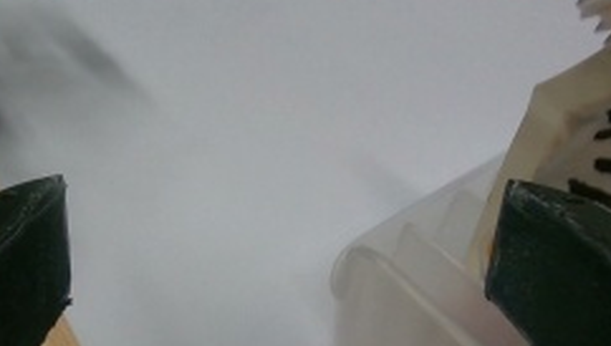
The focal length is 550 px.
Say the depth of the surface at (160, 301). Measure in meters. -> ~0.232 metres
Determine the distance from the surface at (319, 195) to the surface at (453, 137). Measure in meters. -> ~0.096 metres
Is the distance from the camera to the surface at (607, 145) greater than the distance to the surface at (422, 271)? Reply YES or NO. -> NO
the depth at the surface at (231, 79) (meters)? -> ~0.364 metres
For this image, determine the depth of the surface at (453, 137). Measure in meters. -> ~0.336 metres
